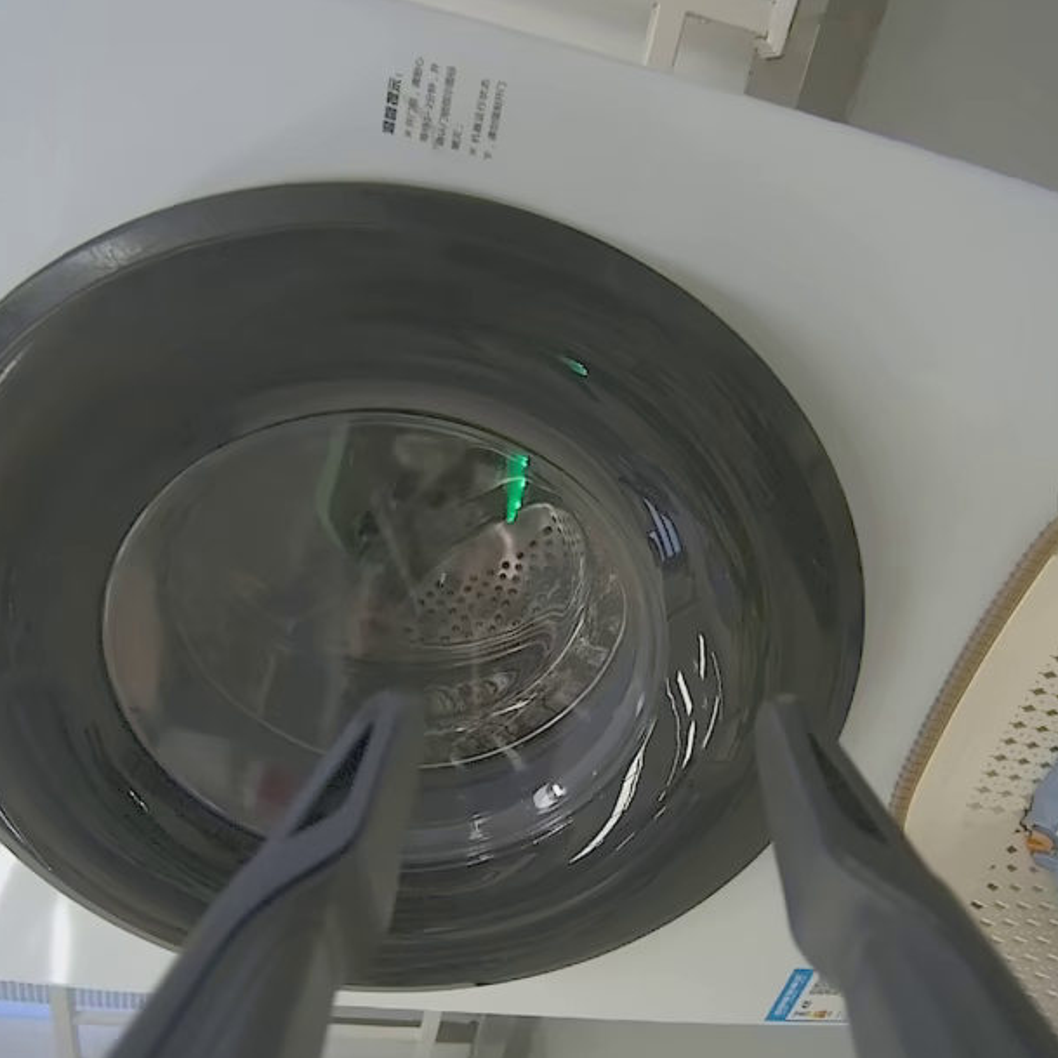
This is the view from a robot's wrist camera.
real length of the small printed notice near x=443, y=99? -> 47 mm
